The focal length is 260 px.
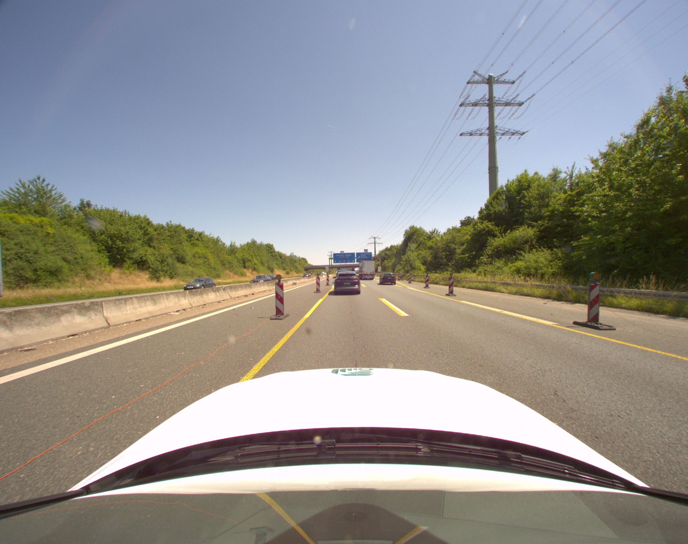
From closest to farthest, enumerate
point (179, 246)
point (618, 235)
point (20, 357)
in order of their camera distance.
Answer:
point (20, 357)
point (618, 235)
point (179, 246)

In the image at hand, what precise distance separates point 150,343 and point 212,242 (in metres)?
65.6

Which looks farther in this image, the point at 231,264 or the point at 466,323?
the point at 231,264

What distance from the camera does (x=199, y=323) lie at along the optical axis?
7908 mm

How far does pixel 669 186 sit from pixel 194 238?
79904mm

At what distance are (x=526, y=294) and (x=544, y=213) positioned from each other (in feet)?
42.3

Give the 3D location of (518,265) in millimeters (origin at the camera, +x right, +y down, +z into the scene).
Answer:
(14172, -441, 21477)

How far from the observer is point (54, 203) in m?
32.8

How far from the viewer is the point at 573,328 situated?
6712 mm

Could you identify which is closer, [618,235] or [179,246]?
[618,235]

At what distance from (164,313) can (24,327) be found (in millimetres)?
4131

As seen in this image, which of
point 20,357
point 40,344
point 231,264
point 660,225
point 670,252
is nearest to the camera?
point 20,357

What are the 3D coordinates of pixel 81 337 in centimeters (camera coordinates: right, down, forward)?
(-659, 162, 636)

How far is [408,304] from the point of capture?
40.0ft

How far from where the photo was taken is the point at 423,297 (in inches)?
600

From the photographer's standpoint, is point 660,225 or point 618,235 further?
point 618,235

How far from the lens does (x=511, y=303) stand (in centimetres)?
1225

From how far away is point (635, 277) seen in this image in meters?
14.2

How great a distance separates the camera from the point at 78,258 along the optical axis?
2856 centimetres

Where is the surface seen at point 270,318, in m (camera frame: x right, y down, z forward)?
(-2.59, 1.57, 8.52)

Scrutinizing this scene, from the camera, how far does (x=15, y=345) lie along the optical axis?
5.31m

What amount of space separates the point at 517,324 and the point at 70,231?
44.7 meters

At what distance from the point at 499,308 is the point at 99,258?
1715 inches
